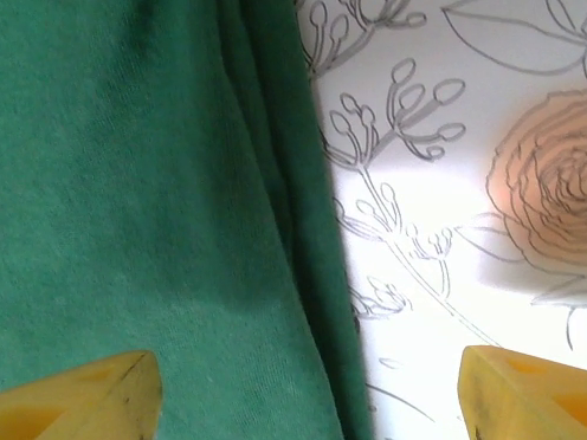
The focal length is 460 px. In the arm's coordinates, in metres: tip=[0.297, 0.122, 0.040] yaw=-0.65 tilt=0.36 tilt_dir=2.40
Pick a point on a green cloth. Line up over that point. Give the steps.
Green cloth: at (126, 194)
Where the gripper would land: (345, 295)
Offset right in the picture ~ -0.048 m
Offset up in the picture ~ 0.027 m
Picture right, in the arm's axes = (cos(yaw), sin(yaw)) = (cos(-0.65), sin(-0.65)) = (0.796, -0.605)
Picture up, in the arm's axes = (-sin(yaw), cos(yaw)) = (0.605, 0.796)
Move = offset right * picture right + offset up * picture up = -0.048 * (0.796, -0.605) + 0.027 * (0.605, 0.796) = (-0.022, 0.051) m
Target = tip + move = (0.297, 0.122) + (-0.022, 0.051) = (0.275, 0.173) m
Distance to move = sqrt((-0.022)**2 + 0.051**2) = 0.056 m
Lined up before the move (within 0.02 m)? 0.056 >= 0.02, so no
